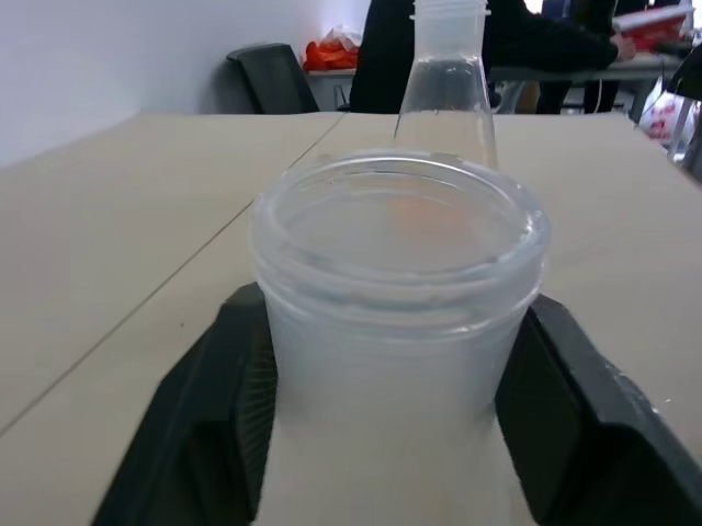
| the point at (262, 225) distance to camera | 7.0 centimeters |
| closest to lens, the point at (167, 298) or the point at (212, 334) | the point at (212, 334) |
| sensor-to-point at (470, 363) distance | 6.8 centimeters |
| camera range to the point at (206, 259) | 32.4 centimeters |
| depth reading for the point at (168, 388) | 6.4 centimeters |
